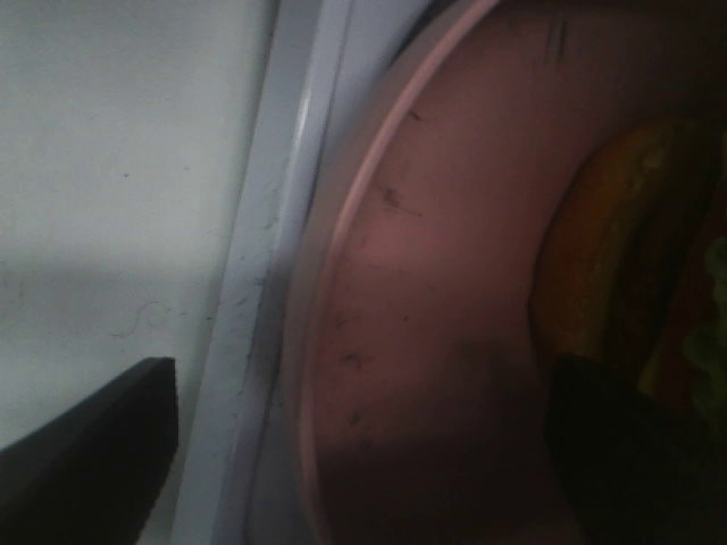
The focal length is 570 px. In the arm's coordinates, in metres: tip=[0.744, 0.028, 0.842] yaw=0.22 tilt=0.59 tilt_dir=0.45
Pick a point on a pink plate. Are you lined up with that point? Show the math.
Pink plate: pixel (415, 385)
Where the gripper would land: (281, 337)
Gap right in the picture: about 0.037 m
Gap up in the picture: about -0.018 m
Picture right, in the arm's axes = (cos(yaw), sin(yaw)) = (cos(0.22), sin(0.22)) = (0.976, 0.218)
Picture up, in the arm's axes = (-sin(yaw), cos(yaw)) = (-0.218, 0.976)
Move = gap right * picture right + gap up * picture up = 0.037 * (0.976, 0.218) + (-0.018) * (-0.218, 0.976) = (0.040, -0.010) m
New position = tip + move = (0.744, 0.028) + (0.040, -0.010) = (0.784, 0.018) m
Length of the move = sqrt(0.040^2 + (-0.010)^2) = 0.041 m
Lined up (within 0.02 m)? 0.041 >= 0.02, so no
